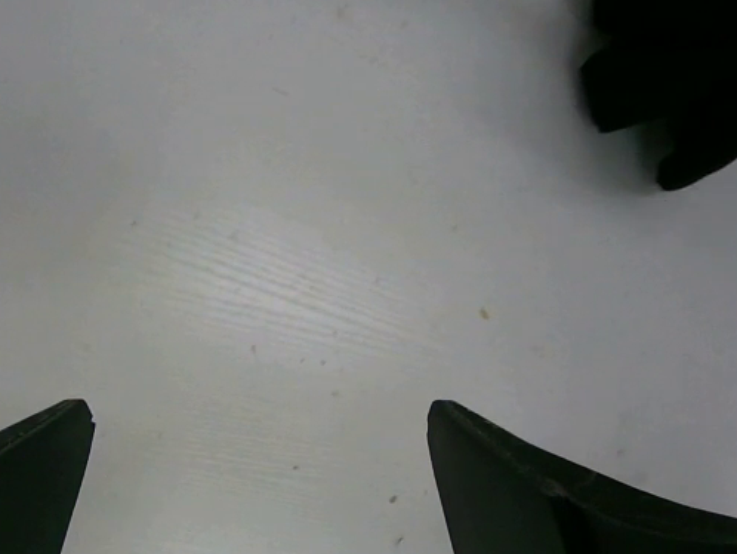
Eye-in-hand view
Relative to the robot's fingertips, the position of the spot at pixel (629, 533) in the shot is lower.
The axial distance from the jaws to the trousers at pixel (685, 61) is 28 centimetres.
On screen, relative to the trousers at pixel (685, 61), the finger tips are lower.
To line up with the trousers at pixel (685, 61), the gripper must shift right.
